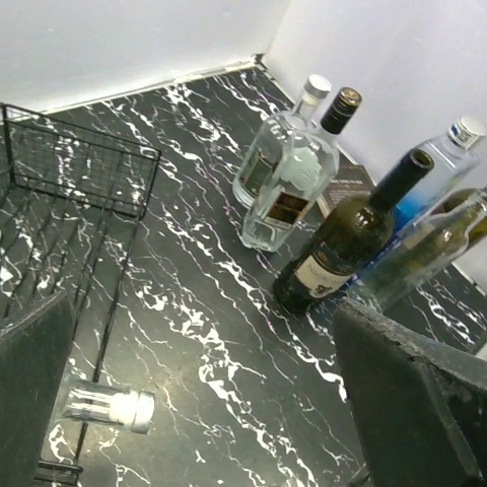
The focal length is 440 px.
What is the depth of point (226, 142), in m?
0.82
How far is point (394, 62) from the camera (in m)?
0.80
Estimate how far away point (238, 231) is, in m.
0.71
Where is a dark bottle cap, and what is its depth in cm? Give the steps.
Position in the image: (415, 164)
Opposite edges: (374, 206), (427, 153)
Size in pixels = √((427 − 374)² + (206 − 153)²) = 75 px
Real size ≈ 7.7 cm
Distance = focal length × real size ÷ size in pixels = 440 × 7.7 ÷ 75 = 45.2 cm
